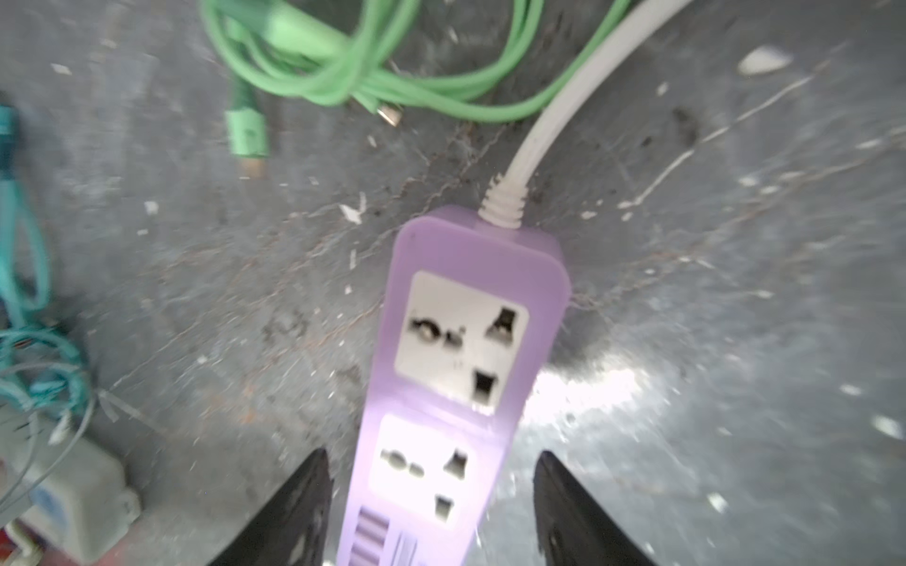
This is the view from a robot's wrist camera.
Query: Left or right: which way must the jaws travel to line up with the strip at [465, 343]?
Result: right
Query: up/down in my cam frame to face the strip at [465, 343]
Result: up
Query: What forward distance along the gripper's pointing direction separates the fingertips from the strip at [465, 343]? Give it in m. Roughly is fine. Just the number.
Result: 0.01
